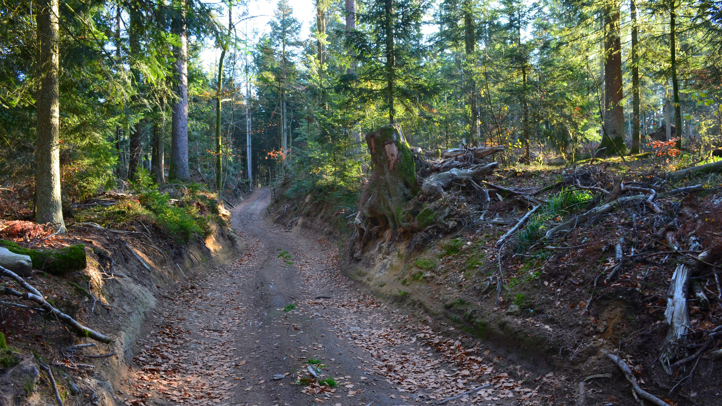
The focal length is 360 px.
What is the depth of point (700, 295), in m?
4.40
